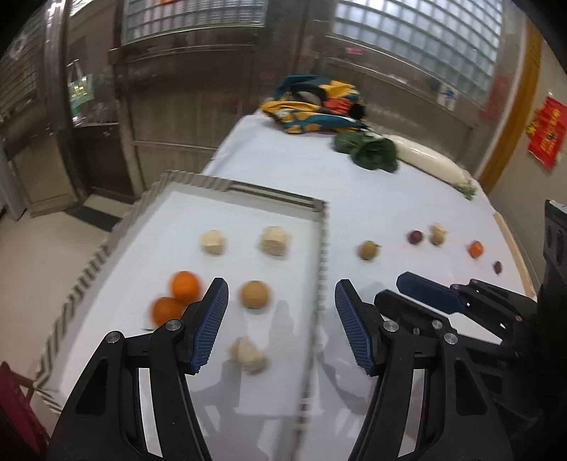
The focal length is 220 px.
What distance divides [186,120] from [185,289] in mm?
820

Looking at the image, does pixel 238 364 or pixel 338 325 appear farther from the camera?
pixel 338 325

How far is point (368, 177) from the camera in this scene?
1.343 feet

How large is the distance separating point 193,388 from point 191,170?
95.9 centimetres

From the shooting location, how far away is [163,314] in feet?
0.484

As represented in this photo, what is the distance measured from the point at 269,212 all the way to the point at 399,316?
0.213 metres

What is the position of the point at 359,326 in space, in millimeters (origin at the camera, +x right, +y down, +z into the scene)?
(33, 39, 81)

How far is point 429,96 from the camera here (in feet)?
1.653

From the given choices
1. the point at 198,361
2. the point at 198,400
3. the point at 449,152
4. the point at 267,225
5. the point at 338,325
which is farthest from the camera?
the point at 449,152

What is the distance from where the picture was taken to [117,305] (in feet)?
0.545

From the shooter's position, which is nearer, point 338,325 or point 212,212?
point 338,325

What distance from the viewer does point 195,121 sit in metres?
0.750

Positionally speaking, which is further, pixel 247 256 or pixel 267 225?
pixel 267 225

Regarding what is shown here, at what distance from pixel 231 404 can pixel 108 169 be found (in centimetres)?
160.9

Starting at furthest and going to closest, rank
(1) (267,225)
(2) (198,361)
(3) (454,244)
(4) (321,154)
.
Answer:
1. (4) (321,154)
2. (3) (454,244)
3. (1) (267,225)
4. (2) (198,361)

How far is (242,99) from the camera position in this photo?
667mm

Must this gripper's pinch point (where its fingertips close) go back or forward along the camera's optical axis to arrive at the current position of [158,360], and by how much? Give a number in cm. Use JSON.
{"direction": "back", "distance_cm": 7.5}

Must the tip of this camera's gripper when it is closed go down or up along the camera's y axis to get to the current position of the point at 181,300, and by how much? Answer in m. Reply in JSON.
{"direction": "down", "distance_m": 0.026}

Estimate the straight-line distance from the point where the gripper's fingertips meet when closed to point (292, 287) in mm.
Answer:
92

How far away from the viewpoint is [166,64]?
0.565 m

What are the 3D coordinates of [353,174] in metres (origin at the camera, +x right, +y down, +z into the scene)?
(0.143, -0.113, 0.405)

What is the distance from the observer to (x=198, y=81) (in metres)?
0.622

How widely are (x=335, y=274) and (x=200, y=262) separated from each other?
15.0 cm

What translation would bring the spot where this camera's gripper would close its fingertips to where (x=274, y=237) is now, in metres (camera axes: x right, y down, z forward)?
(-0.006, -0.029, 0.094)

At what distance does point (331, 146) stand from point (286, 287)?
1.276ft

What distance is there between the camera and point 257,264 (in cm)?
23.2

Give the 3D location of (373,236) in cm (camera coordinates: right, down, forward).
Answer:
(13.2, 0.7, 29.2)
